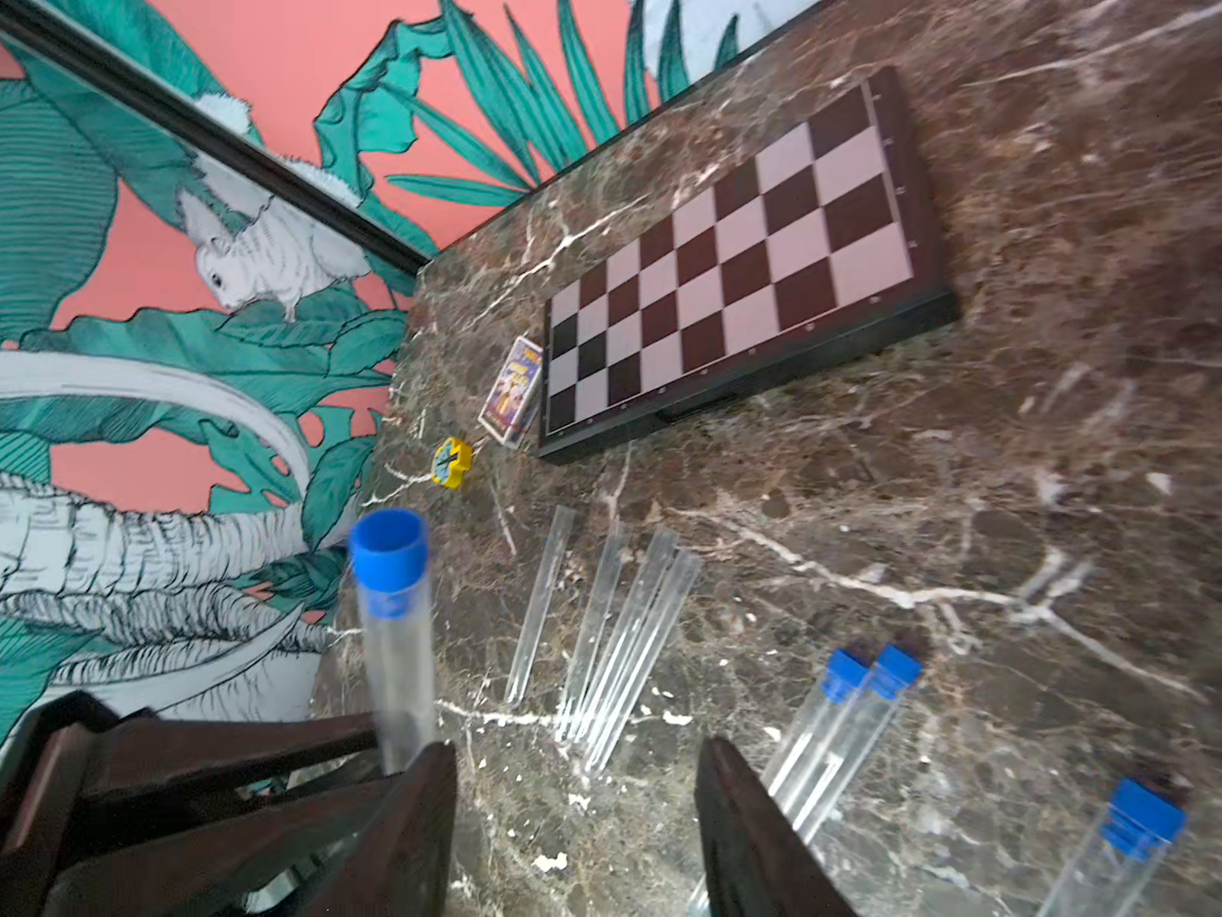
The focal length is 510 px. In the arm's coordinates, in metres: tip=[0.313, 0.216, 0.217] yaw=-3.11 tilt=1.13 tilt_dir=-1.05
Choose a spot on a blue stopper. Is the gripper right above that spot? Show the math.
Blue stopper: at (1143, 823)
Going straight down, the gripper lands at: (895, 758)
Offset right in the picture ≈ 0.073 m
Offset up in the picture ≈ -0.016 m
Picture right, in the arm's axes = (cos(yaw), sin(yaw)) = (cos(-3.11), sin(-3.11)) = (-1.000, -0.032)
Picture up, in the arm's axes = (-sin(yaw), cos(yaw)) = (0.032, -1.000)
Move = offset right × picture right + offset up × picture up = 0.073 × (-1.000, -0.032) + (-0.016) × (0.032, -1.000) = (-0.074, 0.014) m
Target = tip + move = (0.313, 0.216) + (-0.074, 0.014) = (0.239, 0.230) m
Length of the move = √((-0.074)² + 0.014²) = 0.075 m
Lined up (within 0.02 m)? 0.075 ≥ 0.02, so no
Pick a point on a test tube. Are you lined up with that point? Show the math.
Test tube: at (389, 536)
Going straight down, the gripper lands at: (895, 758)
Offset right in the picture ≈ -0.022 m
Offset up in the picture ≈ 0.039 m
Picture right, in the arm's axes = (cos(yaw), sin(yaw)) = (cos(-3.11), sin(-3.11)) = (-1.000, -0.032)
Picture up, in the arm's axes = (-sin(yaw), cos(yaw)) = (0.032, -1.000)
Move = offset right × picture right + offset up × picture up = -0.022 × (-1.000, -0.032) + 0.039 × (0.032, -1.000) = (0.023, -0.038) m
Target = tip + move = (0.313, 0.216) + (0.023, -0.038) = (0.336, 0.178) m
Length of the move = √(0.023² + (-0.038)²) = 0.044 m
Lined up (within 0.02 m)? 0.044 ≥ 0.02, so no
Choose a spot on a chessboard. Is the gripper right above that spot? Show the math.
Chessboard: at (787, 275)
Going straight down, the gripper lands at: (895, 758)
Offset right in the picture ≈ 0.011 m (as if seen from straight overhead; perspective puts the point's pixel left of the landing spot)
Offset up in the picture ≈ 0.230 m
Picture right, in the arm's axes = (cos(yaw), sin(yaw)) = (cos(-3.11), sin(-3.11)) = (-1.000, -0.032)
Picture up, in the arm's axes = (-sin(yaw), cos(yaw)) = (0.032, -1.000)
Move = offset right × picture right + offset up × picture up = 0.011 × (-1.000, -0.032) + 0.230 × (0.032, -1.000) = (-0.004, -0.230) m
Target = tip + move = (0.313, 0.216) + (-0.004, -0.230) = (0.309, -0.014) m
Length of the move = √((-0.004)² + (-0.230)²) = 0.230 m
Lined up (within 0.02 m)? 0.230 ≥ 0.02, so no
